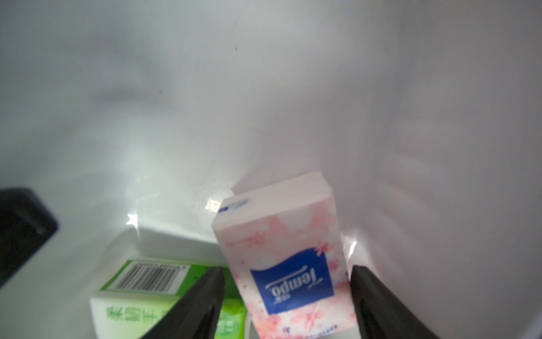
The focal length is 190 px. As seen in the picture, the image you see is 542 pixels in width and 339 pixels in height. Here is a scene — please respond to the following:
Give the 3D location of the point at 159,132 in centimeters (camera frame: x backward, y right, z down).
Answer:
(-9.2, -5.6, -1.7)

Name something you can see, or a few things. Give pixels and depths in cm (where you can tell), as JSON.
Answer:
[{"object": "pink packet", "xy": [281, 231], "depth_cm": 8.0}, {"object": "green packet", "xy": [146, 305], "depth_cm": 9.0}, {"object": "white block", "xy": [277, 200]}]

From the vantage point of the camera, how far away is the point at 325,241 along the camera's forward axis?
8.2 centimetres

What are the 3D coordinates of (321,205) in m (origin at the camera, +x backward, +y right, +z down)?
(-0.078, 0.019, 0.013)

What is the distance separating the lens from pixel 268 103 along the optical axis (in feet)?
0.300

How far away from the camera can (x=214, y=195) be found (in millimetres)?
104

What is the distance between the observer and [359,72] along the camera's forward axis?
8.9 cm

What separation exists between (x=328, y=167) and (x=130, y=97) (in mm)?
100

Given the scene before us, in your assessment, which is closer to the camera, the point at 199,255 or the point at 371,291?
the point at 371,291

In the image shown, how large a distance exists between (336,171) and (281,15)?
72 millimetres

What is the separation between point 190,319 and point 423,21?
0.147 m

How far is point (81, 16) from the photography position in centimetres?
7.7

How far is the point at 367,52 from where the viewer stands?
8.6 centimetres

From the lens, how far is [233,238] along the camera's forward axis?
80 mm

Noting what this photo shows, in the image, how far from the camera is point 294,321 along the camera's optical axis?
0.093m

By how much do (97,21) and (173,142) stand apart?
5.2cm
